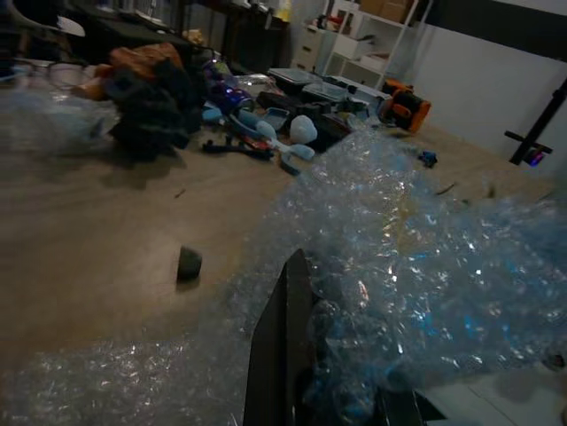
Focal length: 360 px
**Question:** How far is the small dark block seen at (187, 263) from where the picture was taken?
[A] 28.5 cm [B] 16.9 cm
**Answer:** A

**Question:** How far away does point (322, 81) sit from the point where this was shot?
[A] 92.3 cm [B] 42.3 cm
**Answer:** A

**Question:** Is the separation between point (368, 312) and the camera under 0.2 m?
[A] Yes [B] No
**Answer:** A

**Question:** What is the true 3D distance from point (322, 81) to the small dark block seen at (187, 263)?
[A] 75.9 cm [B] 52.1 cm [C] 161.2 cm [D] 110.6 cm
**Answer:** A

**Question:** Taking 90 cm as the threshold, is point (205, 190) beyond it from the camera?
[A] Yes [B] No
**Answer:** B

